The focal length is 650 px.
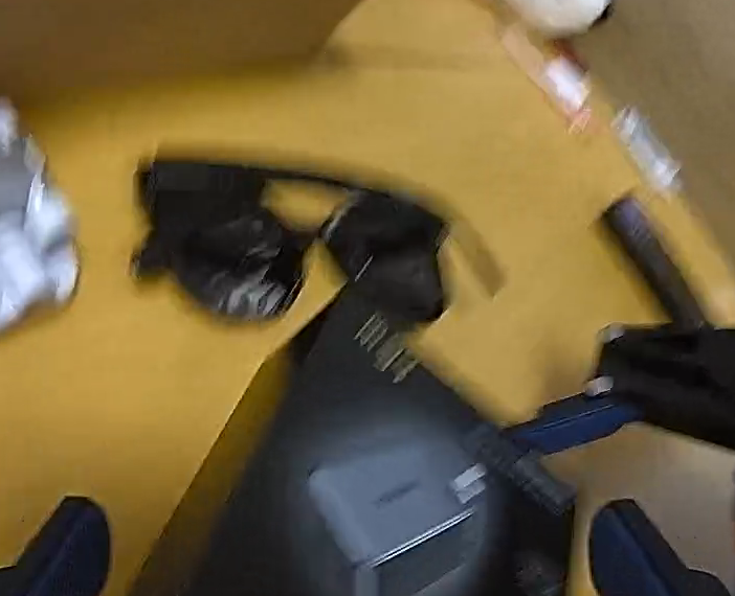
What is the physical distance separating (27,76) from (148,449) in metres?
0.116

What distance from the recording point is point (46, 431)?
0.142 m

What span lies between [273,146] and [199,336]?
10.4 centimetres

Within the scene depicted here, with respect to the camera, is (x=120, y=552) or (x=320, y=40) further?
(x=320, y=40)

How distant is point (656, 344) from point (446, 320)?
3.50 inches

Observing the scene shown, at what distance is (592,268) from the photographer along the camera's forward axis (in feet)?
1.359

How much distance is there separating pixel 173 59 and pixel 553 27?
22.44 inches

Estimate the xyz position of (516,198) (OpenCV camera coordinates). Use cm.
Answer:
(9.2, -6.2, 39.1)

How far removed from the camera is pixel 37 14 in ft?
0.469

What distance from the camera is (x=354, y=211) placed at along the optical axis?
0.244 m

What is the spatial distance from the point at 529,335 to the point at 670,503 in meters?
0.134

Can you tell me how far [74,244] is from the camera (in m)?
0.175

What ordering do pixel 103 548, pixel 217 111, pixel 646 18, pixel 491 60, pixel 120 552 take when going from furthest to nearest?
pixel 646 18
pixel 491 60
pixel 217 111
pixel 120 552
pixel 103 548

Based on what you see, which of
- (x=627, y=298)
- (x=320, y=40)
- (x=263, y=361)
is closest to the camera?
(x=263, y=361)

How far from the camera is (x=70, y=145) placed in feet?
0.629

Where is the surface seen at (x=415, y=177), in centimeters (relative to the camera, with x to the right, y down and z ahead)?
(2.4, -6.1, 32.3)

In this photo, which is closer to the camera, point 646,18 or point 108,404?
point 108,404

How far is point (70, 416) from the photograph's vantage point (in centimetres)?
14.8

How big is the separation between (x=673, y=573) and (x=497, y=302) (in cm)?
22.6

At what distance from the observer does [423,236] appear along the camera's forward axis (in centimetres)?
26.1

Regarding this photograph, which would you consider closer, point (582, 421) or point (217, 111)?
point (582, 421)

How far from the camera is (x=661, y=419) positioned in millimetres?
217

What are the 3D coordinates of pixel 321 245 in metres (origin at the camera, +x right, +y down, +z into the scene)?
(-0.017, -0.020, 0.241)
